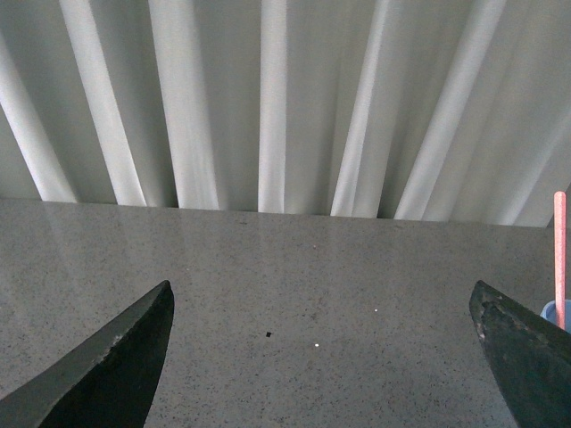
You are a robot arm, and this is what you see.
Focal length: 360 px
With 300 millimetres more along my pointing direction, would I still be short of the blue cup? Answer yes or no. no
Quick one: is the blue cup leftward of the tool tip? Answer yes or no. no
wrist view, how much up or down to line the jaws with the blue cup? Go 174 millimetres down.
